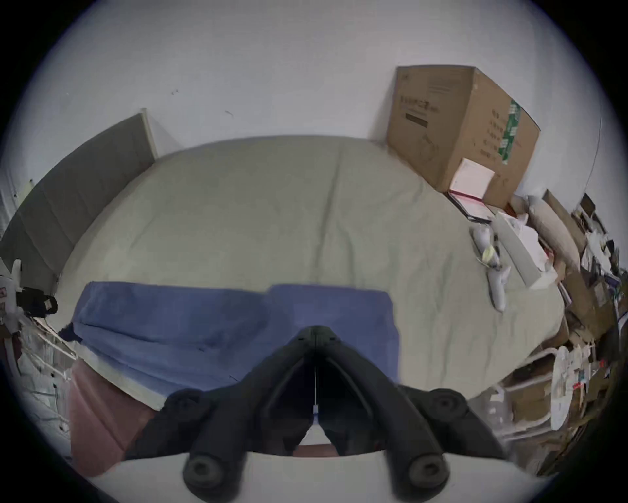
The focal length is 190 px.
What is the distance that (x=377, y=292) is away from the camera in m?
0.286

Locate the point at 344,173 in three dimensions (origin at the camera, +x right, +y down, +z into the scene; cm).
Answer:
(10.0, -25.7, 56.8)

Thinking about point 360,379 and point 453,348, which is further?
point 453,348

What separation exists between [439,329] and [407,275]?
0.115 metres

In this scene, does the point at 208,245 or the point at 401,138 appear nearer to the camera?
the point at 208,245

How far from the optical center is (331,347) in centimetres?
8.2

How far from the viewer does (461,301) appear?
10.82 inches

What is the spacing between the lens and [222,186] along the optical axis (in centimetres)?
49.1

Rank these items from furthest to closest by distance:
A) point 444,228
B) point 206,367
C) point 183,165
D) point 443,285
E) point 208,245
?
point 183,165 → point 444,228 → point 208,245 → point 443,285 → point 206,367

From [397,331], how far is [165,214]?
61.1cm

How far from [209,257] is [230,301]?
0.110 m

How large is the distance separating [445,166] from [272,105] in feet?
2.917

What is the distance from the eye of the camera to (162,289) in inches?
10.33

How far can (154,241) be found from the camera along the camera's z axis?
33.9cm

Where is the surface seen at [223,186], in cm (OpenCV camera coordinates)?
(-27.1, -19.4, 49.2)

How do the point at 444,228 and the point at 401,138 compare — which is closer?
the point at 444,228

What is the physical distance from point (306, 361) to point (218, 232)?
0.360 meters

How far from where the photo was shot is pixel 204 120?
30.63 inches

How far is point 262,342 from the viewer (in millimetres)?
226

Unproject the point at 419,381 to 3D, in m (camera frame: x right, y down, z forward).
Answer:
(0.146, 0.180, 0.190)

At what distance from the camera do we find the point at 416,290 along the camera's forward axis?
0.289 meters

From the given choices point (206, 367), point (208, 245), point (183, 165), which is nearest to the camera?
point (206, 367)

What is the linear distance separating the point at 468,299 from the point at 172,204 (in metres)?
0.780
